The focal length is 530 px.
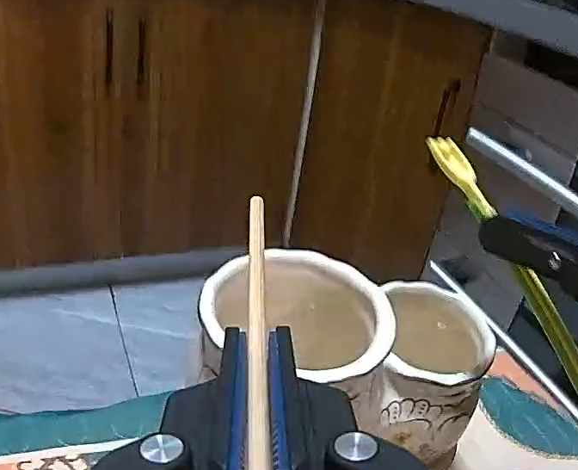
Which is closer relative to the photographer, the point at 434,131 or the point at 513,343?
the point at 513,343

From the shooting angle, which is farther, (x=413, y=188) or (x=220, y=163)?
(x=220, y=163)

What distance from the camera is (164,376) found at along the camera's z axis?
1.031m

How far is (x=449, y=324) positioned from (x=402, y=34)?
0.648 m

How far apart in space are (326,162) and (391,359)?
2.895ft

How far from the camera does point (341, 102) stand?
3.354 feet

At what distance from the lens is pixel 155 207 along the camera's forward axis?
113.9 cm

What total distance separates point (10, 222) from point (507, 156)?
943 mm

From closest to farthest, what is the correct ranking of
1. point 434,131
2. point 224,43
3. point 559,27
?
point 559,27 → point 434,131 → point 224,43

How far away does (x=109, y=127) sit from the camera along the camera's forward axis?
0.997 metres

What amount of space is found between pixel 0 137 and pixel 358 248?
732 millimetres

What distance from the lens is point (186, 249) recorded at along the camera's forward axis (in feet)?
4.066

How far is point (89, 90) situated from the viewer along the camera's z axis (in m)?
0.939

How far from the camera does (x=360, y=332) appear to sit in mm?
242

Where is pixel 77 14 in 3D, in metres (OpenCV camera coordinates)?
(-0.380, -0.401, 0.849)

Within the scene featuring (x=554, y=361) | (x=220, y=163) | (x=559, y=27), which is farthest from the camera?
(x=220, y=163)

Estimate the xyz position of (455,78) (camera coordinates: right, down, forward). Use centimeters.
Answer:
(24.7, -22.6, 72.9)

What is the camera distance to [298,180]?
1.235m

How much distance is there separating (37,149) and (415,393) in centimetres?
92.7

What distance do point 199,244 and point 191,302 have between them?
5.45 inches

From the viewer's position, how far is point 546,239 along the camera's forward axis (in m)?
0.200

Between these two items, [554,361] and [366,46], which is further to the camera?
[366,46]

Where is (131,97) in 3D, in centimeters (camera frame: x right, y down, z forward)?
(-30.7, -26.9, 98.2)
